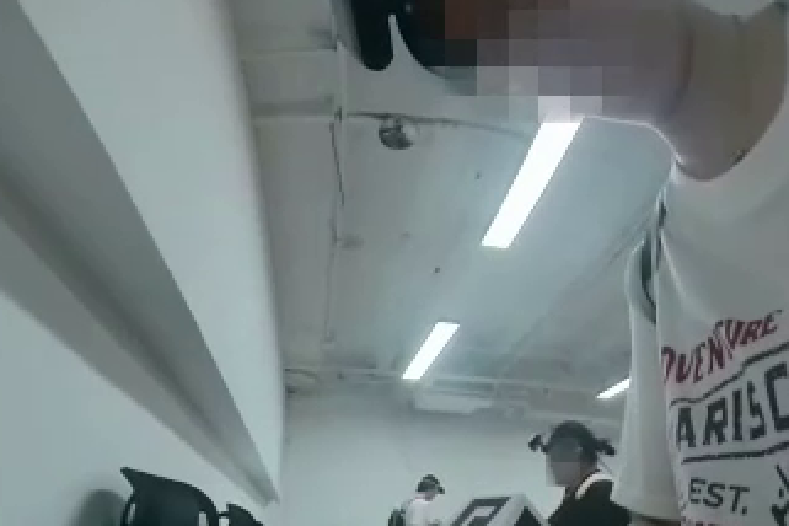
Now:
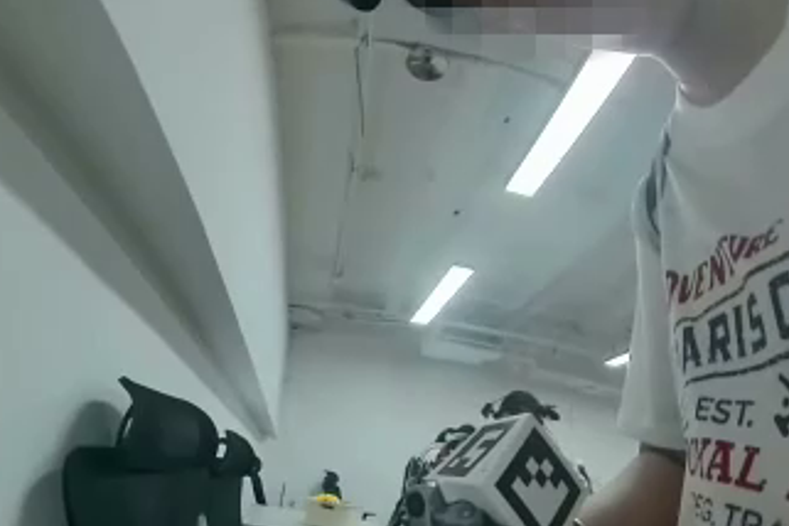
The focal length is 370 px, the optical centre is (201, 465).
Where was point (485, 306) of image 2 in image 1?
[473, 355]
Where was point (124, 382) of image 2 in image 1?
[125, 471]
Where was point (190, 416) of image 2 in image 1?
[189, 498]
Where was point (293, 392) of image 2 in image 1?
[293, 454]
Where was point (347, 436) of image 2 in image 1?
[349, 491]
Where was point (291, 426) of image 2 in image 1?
[293, 487]
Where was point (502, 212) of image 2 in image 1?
[481, 265]
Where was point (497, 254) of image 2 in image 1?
[480, 305]
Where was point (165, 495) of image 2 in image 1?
out of view
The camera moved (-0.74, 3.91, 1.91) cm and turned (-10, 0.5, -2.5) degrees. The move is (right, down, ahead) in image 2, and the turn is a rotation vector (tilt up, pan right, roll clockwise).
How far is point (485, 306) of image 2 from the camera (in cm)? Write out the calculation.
Match in image 1: (473, 355)
Lens distortion: too large to triangulate
Depth by eye ≈ 344.4 cm
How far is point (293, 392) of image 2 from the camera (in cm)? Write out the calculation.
Match in image 1: (293, 454)
Lens distortion: small
Corrected for the turn = (293, 454) rotated by (10, -0.5, 2.5) degrees = (293, 393)
Disparity in y = 393 - 392 = 1 px, too small to triangulate
Depth by eye ≈ 453.4 cm
